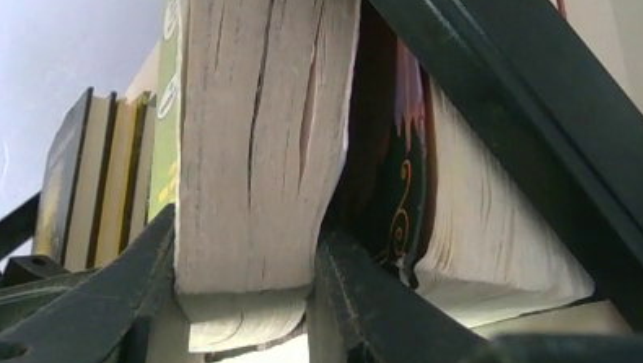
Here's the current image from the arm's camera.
[INFO] the point at x=515, y=236 distance to camera: 5 in
[INFO] distance from camera to the point at x=458, y=109: 5 in
[INFO] the point at x=515, y=236 to the point at x=458, y=109 dist: 1 in
